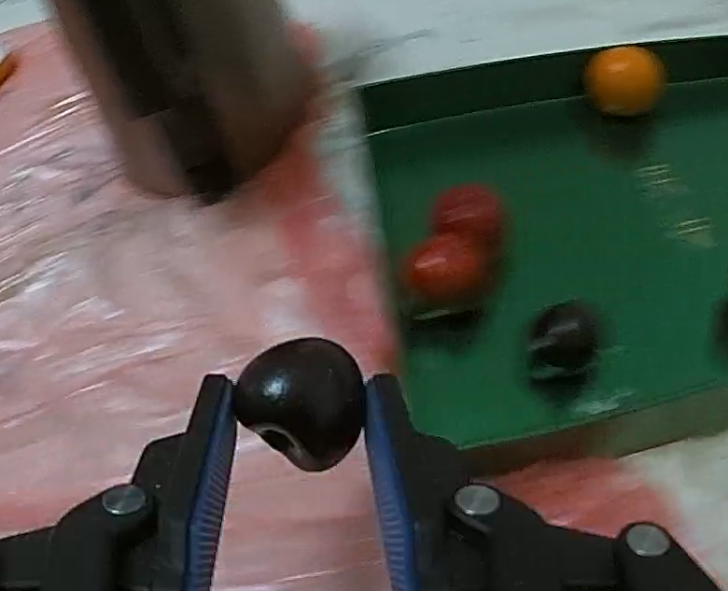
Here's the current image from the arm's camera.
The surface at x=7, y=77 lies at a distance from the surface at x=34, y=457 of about 50.2 cm.
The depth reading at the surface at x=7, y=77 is 50.7 cm.
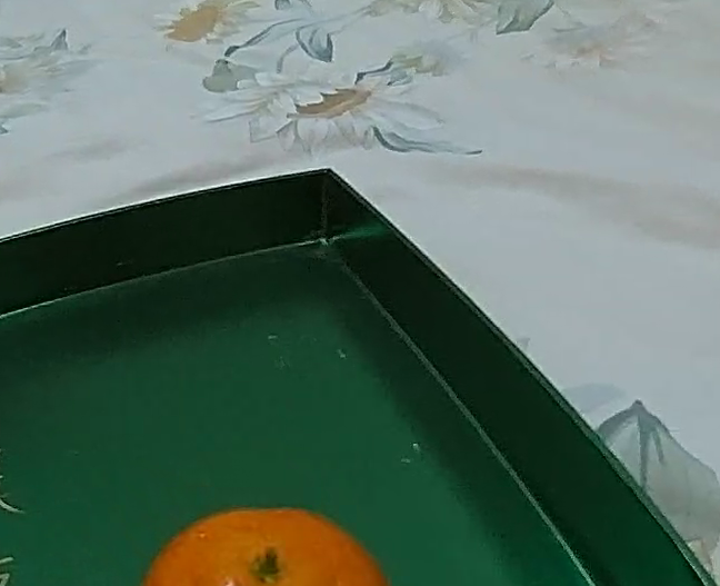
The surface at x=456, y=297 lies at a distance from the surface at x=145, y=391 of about 10.0 cm.
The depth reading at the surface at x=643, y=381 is 20.8 cm.
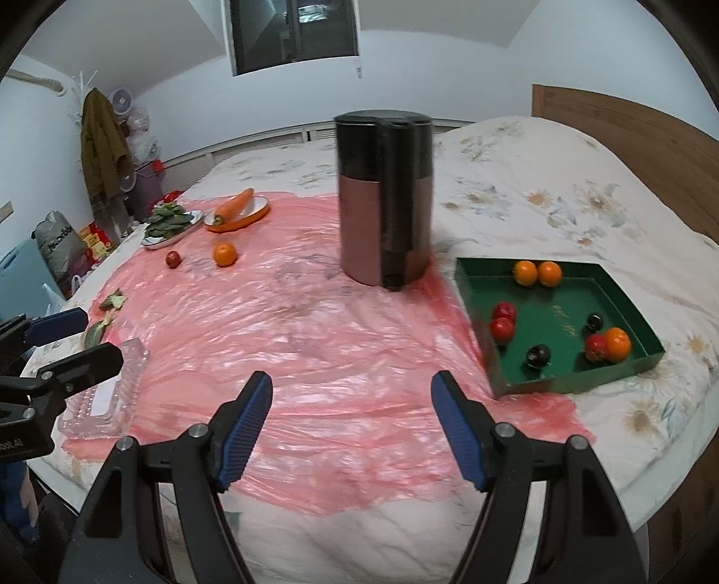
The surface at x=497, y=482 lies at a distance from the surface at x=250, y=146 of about 230.8 cm.
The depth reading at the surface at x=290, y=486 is 17.8 cm.
